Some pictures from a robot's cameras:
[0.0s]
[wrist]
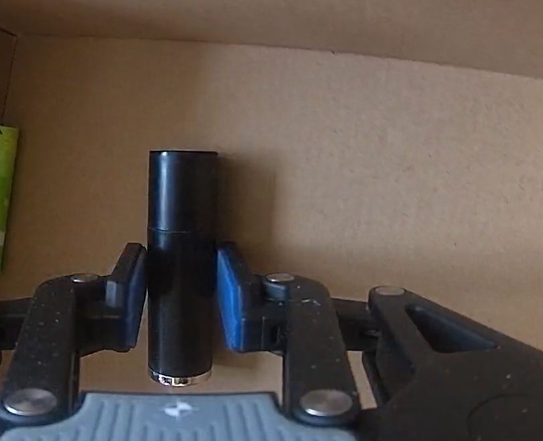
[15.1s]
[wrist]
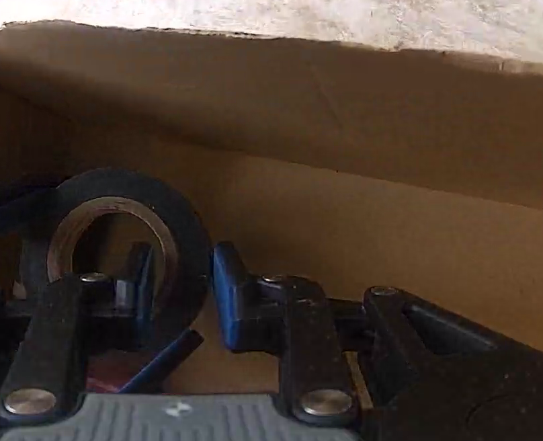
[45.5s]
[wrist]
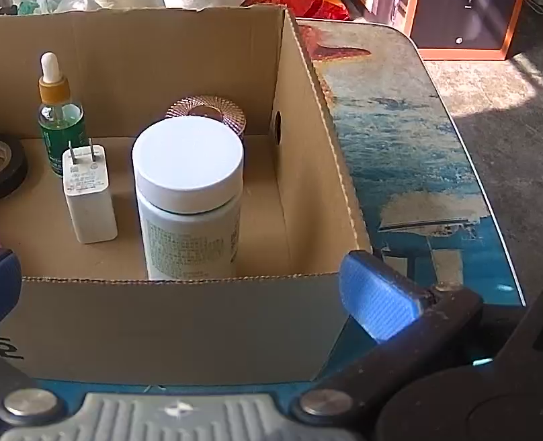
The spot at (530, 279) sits 37.7 inches from the camera.
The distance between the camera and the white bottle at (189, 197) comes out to 8.5 inches.
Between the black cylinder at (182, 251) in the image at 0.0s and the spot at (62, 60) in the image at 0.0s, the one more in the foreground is the black cylinder at (182, 251) in the image at 0.0s.
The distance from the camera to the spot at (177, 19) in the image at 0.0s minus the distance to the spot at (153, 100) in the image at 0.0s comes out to -1.3 inches.
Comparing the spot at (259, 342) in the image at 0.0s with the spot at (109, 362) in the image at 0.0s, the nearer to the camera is the spot at (259, 342) in the image at 0.0s.
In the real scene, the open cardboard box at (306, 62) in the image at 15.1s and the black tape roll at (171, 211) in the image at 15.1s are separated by 2.8 inches, point to point.
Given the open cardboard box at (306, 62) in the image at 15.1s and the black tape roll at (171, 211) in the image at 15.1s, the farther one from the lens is the black tape roll.
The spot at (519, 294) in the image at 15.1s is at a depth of 7.1 inches.
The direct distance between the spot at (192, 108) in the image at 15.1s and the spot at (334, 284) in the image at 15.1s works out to 3.6 inches.
